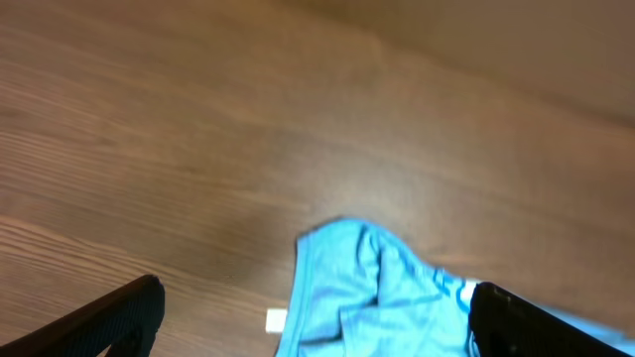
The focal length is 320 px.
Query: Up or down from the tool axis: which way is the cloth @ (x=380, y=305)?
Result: Down.
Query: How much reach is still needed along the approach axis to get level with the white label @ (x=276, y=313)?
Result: 20.7 cm.
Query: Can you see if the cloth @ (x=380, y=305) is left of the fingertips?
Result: No.
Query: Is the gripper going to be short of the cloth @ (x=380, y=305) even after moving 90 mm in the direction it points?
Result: Yes.
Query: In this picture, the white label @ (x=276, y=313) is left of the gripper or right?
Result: Left.
